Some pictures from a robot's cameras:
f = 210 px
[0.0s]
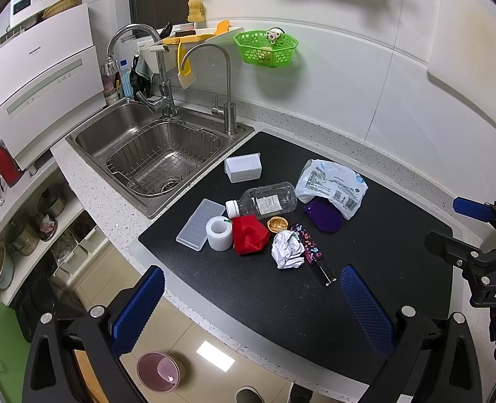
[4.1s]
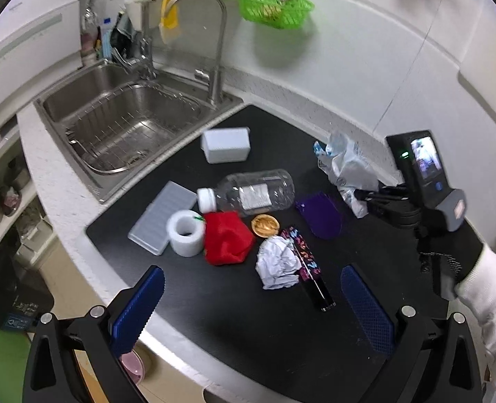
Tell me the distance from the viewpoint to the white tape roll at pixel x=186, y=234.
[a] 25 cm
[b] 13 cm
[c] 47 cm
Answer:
[a]
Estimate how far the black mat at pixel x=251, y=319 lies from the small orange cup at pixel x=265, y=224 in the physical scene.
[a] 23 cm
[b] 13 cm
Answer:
[b]
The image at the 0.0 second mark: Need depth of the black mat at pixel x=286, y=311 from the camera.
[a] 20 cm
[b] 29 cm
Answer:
[b]
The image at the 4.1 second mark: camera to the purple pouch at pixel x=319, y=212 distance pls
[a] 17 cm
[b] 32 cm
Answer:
[b]
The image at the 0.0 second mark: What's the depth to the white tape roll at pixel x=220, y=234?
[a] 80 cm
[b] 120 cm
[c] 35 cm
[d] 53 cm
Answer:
[c]
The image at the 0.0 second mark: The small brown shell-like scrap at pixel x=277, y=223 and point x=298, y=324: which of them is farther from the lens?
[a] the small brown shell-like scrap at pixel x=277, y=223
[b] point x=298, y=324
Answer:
[a]
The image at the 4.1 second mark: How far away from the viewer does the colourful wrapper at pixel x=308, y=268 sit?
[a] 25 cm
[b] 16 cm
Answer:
[a]
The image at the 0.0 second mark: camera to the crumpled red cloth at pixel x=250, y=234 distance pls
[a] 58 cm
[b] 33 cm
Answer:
[b]
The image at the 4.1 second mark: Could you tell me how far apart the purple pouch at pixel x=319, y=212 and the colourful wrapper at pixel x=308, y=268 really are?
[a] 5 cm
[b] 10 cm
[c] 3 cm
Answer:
[b]
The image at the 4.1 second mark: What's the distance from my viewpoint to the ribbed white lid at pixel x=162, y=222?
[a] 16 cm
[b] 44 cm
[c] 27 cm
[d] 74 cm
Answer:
[c]
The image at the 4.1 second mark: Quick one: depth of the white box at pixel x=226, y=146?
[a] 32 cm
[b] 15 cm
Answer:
[a]
